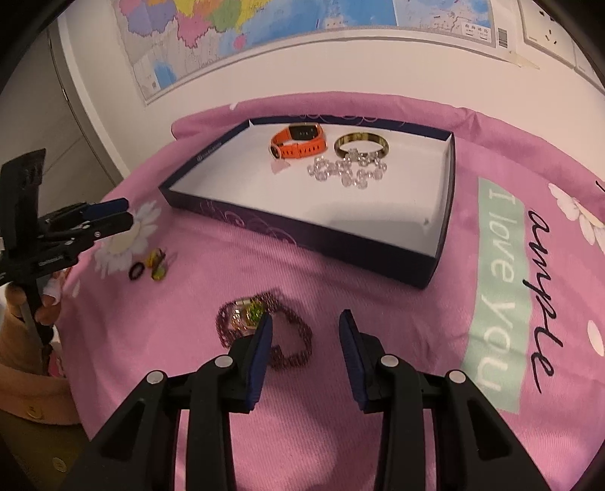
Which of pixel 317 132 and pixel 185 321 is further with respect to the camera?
pixel 317 132

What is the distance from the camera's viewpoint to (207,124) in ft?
1.460

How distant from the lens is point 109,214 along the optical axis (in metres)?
0.186

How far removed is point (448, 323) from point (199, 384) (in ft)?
0.421

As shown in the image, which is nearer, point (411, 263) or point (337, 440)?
point (337, 440)

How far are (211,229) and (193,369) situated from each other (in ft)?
0.425

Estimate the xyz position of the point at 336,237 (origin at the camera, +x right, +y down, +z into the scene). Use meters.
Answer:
(0.019, -0.014, 0.135)

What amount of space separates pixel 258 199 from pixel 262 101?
28.1cm

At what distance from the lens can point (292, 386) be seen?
113 millimetres

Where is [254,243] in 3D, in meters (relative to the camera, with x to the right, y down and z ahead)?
(-0.039, -0.014, 0.183)

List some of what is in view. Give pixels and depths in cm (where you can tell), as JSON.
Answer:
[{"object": "orange watch", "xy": [299, 142]}, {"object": "pendant", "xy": [255, 312]}, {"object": "black ring", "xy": [137, 270]}, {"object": "dark blue box", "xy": [303, 234], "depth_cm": 15.2}, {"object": "clear bead bracelet", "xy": [348, 170]}, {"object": "gold bangle", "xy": [361, 145]}]

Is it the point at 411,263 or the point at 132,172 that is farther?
the point at 132,172

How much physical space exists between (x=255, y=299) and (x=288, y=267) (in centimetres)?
3.3

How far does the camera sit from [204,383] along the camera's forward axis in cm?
6.3

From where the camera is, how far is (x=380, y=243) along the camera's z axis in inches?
4.70

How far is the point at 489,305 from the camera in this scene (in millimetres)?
110

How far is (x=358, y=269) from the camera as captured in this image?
148mm

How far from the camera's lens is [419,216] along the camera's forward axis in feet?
0.538
